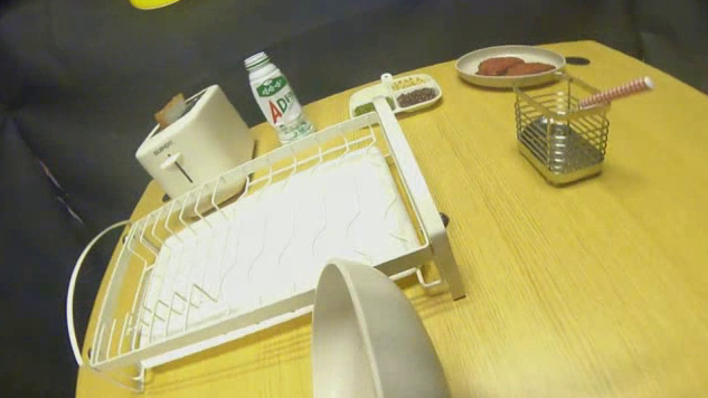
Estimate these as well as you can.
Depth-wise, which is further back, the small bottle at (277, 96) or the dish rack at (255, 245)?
The small bottle

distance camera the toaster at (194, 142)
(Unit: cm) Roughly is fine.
48 cm

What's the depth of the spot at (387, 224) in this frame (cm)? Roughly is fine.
36 cm

